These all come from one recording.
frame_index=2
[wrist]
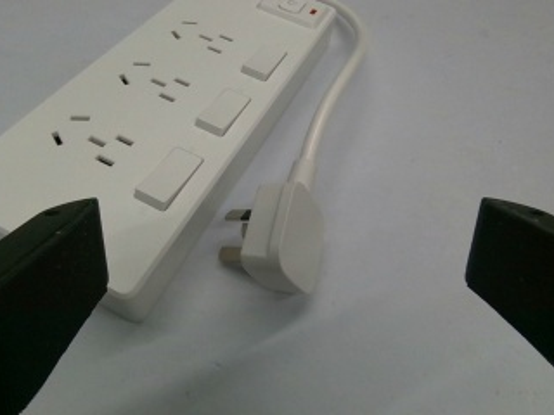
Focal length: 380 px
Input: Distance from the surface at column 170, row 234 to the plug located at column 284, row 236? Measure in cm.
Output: Close to 4.1 cm.
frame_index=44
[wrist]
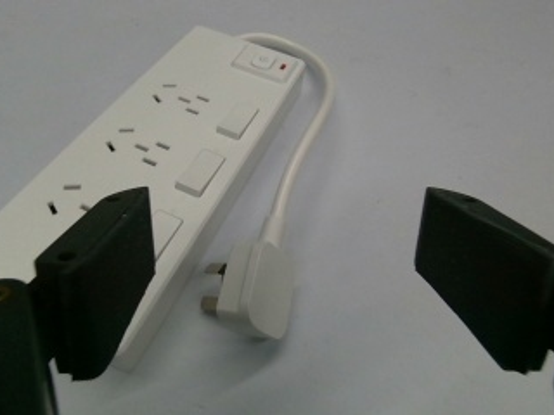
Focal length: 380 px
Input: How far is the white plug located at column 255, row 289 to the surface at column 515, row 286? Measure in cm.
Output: Straight line: 9.2 cm.
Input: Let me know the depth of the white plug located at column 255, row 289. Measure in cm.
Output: Close to 14.8 cm.
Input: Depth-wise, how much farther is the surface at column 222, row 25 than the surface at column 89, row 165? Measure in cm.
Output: 12.9 cm behind.
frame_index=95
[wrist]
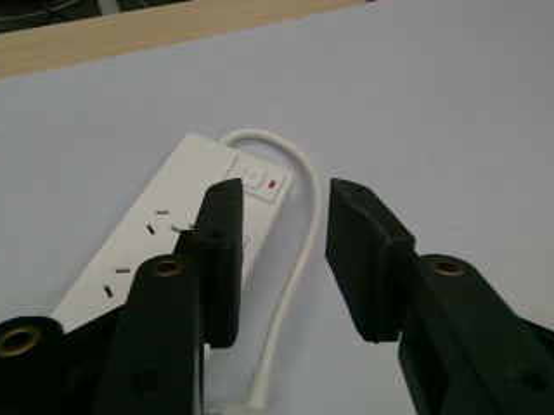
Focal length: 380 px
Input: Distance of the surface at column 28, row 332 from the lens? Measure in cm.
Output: It's roughly 6.1 cm from the lens.
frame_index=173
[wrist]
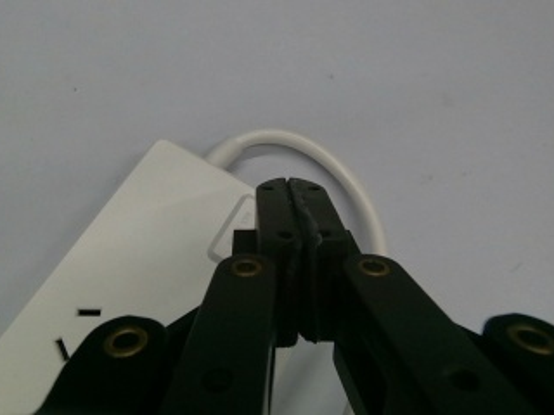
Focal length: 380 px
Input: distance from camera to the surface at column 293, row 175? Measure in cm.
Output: 17.8 cm, roughly.
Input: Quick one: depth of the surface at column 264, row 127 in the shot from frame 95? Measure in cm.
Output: About 31.9 cm from the camera.
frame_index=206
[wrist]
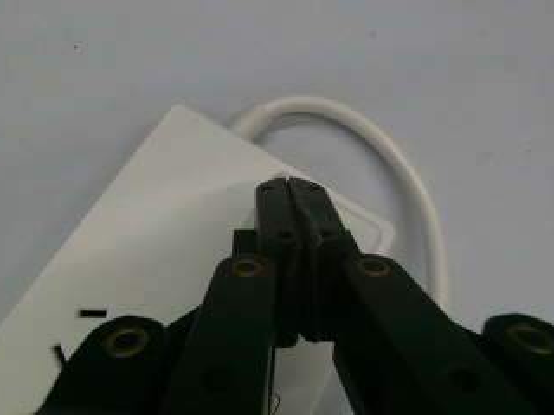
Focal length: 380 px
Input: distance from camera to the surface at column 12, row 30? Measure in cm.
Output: Approximately 15.2 cm.
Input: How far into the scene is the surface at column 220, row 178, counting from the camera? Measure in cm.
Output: I'd estimate 11.8 cm.
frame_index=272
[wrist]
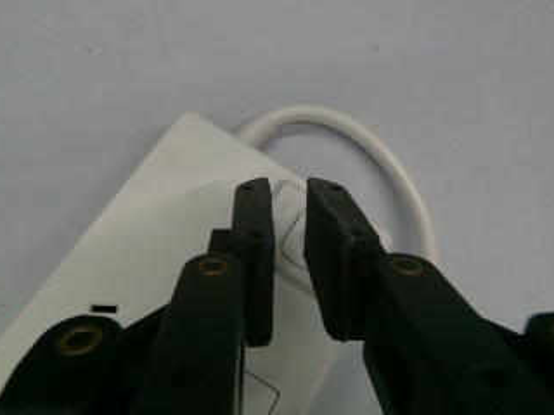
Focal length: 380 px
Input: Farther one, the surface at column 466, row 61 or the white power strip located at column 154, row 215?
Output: the surface at column 466, row 61
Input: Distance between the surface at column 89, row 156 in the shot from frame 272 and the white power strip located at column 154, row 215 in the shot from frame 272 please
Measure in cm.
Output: Estimated: 5.0 cm.
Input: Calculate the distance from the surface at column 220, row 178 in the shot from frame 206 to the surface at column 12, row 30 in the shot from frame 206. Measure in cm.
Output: About 12.0 cm apart.
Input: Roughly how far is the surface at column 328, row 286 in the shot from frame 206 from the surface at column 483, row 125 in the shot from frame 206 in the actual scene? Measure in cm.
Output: approx 12.6 cm
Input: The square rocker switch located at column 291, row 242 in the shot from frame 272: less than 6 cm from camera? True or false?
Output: false
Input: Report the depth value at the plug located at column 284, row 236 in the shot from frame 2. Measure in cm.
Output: Looks like 12.9 cm.
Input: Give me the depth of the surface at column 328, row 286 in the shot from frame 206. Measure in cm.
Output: Somewhere near 8.0 cm.
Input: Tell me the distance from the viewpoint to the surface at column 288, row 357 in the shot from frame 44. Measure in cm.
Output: Maybe 16.6 cm.
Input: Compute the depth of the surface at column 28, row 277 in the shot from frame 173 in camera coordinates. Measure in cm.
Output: Roughly 14.6 cm.
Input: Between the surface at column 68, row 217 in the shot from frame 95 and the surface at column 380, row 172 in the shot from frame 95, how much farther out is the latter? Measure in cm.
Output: It's 6.2 cm farther away.
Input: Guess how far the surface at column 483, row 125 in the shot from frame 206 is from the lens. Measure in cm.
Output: About 16.5 cm.
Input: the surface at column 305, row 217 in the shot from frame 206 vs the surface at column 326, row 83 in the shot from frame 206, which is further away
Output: I'd go with the surface at column 326, row 83 in the shot from frame 206.
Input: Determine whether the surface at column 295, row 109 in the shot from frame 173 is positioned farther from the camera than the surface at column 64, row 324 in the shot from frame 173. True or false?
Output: true
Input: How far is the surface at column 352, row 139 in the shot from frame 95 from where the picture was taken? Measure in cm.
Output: 32.7 cm, roughly.
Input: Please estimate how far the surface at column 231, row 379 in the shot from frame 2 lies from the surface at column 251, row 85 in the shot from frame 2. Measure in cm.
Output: Roughly 13.1 cm in a straight line.
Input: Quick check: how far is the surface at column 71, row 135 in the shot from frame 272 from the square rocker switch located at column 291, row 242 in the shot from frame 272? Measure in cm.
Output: Estimated: 10.0 cm.
